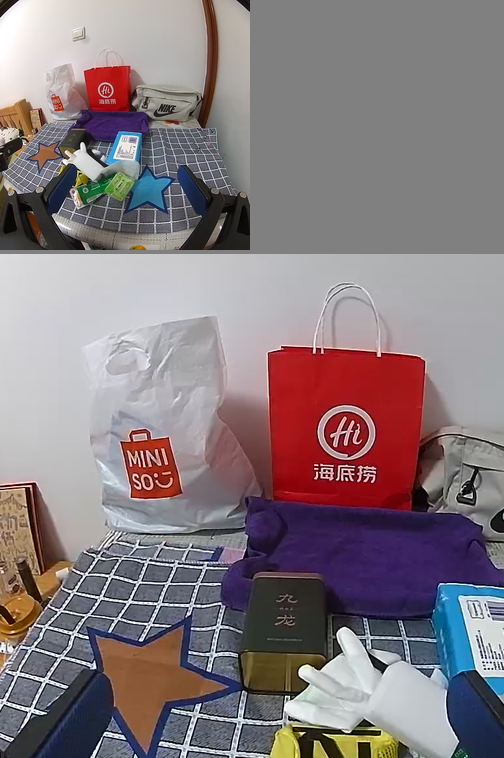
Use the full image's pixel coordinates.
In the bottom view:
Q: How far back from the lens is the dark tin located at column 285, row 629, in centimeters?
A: 36.4 centimeters.
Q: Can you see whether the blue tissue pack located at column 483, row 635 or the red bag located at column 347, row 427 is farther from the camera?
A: The red bag.
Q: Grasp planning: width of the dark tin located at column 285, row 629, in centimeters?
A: 7.8 centimeters.
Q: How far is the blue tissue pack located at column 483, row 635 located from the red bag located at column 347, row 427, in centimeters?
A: 34.9 centimeters.
